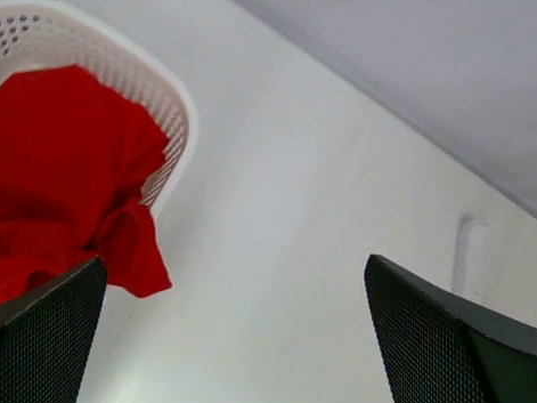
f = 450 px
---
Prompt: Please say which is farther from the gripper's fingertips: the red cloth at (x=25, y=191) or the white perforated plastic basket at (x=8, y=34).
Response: white perforated plastic basket

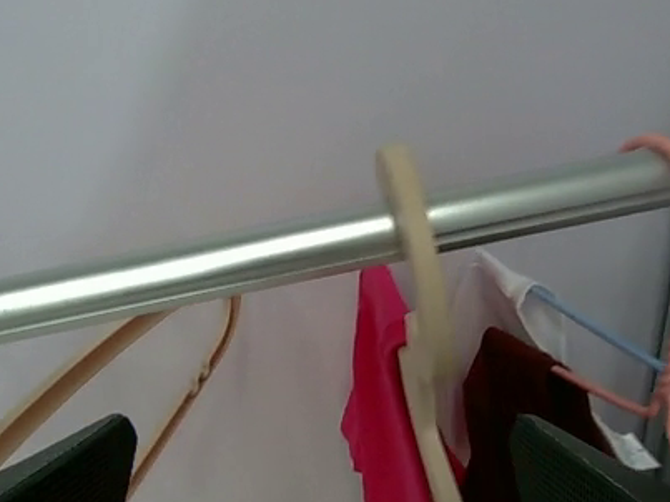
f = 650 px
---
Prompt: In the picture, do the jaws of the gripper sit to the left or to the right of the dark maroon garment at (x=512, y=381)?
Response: left

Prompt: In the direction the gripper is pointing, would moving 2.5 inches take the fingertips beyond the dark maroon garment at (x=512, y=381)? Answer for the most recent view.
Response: No

